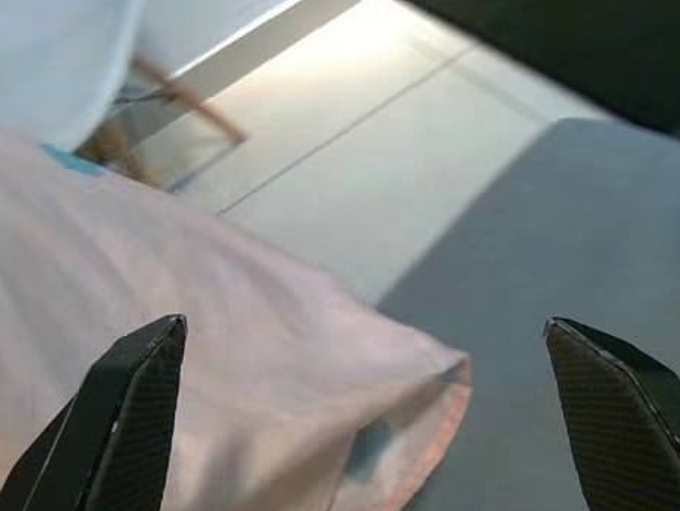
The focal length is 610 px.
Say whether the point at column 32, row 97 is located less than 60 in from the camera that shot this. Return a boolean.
True

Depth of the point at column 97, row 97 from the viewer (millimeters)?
810 mm

